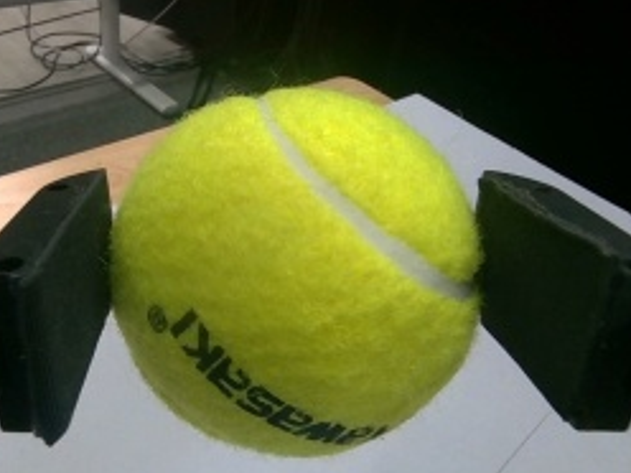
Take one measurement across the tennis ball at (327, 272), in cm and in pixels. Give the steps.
Physical span ≈ 6.5 cm
Endpoints: (113, 272), (474, 272)
Span in the image = 474 − 113 = 361 px
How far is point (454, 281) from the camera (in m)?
0.09
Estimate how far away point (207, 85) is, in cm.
202.4
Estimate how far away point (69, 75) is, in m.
1.94
